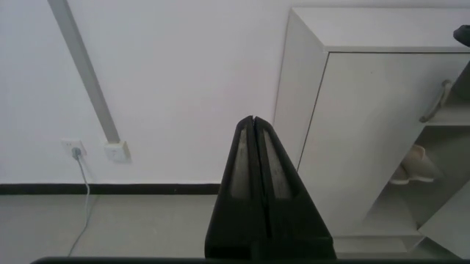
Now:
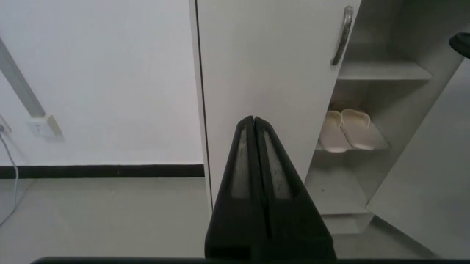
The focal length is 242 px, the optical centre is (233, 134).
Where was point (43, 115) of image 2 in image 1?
[118, 141]
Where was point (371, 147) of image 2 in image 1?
[431, 179]
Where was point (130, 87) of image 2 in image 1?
[204, 119]
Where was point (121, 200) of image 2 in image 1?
[182, 217]
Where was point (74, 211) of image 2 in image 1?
[141, 227]
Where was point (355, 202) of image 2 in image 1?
[406, 224]
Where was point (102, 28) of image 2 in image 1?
[190, 69]
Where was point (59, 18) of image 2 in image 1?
[153, 61]
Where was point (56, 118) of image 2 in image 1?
[128, 143]
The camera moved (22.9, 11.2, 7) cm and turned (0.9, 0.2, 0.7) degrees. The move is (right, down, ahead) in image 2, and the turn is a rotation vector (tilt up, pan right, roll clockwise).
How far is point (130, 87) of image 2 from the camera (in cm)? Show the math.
Match in image 1: (204, 119)
Lens distortion: small
With the camera's turn undone = (204, 119) rotated by (-0.9, -0.2, -0.7) degrees = (203, 123)
Disparity in x = 203 - 130 = 73 px
Pixels from centre = 203 - 233 = -30 px
Depth = (focal length * move right - pixels from centre * move ahead) / disparity = (242 * 22.9 - (-30) * 7) / 73 = (5541.8 - (-210)) / 73 = 5751.8 / 73 = 78.8 cm
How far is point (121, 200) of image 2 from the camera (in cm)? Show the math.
Match in image 1: (182, 217)
Lens distortion: small
With the camera's turn undone = (182, 217) rotated by (-0.9, -0.2, -0.7) degrees = (182, 222)
Disparity in x = 182 - 121 = 61 px
Pixels from centre = 182 - 233 = -51 px
Depth = (focal length * move right - pixels from centre * move ahead) / disparity = (242 * 22.9 - (-51) * 7) / 61 = (5541.8 - (-357)) / 61 = 5898.8 / 61 = 96.7 cm
